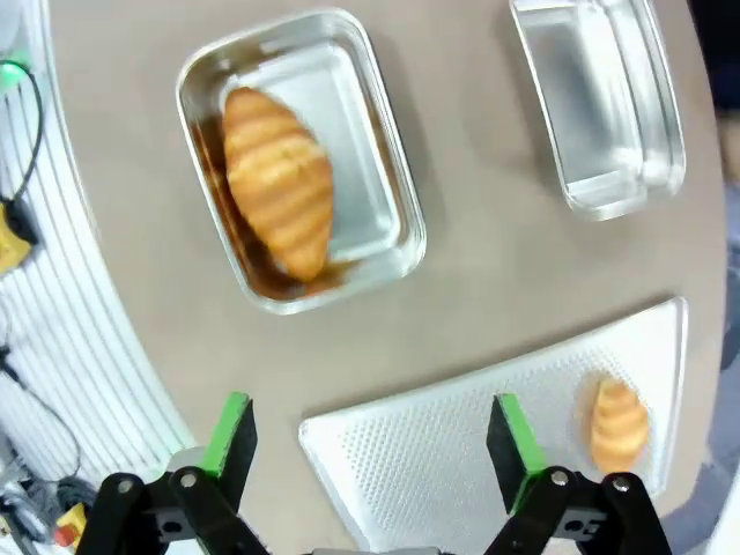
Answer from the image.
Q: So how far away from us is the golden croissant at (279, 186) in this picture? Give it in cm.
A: ~26.0cm
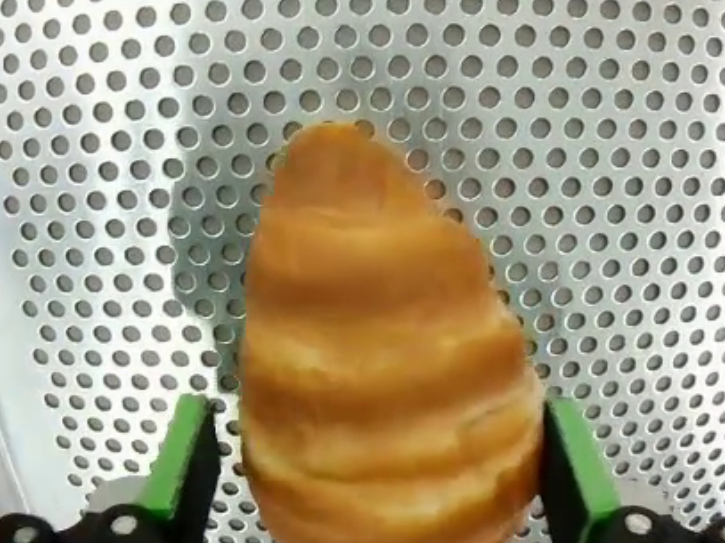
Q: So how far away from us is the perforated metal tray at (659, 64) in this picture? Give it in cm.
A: ~13.4cm
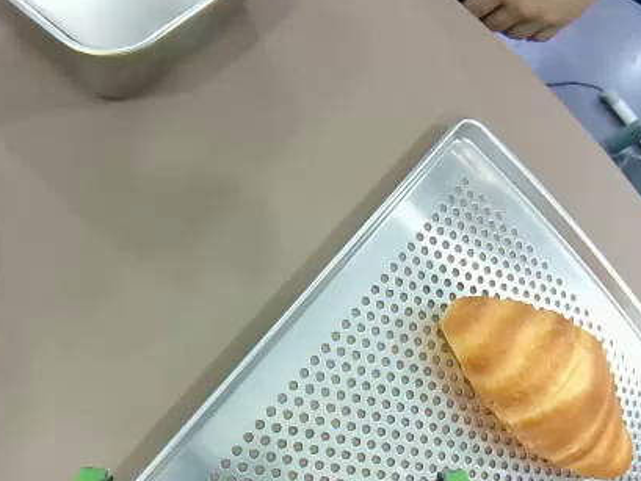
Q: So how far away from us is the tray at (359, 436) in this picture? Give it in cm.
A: ~26.5cm
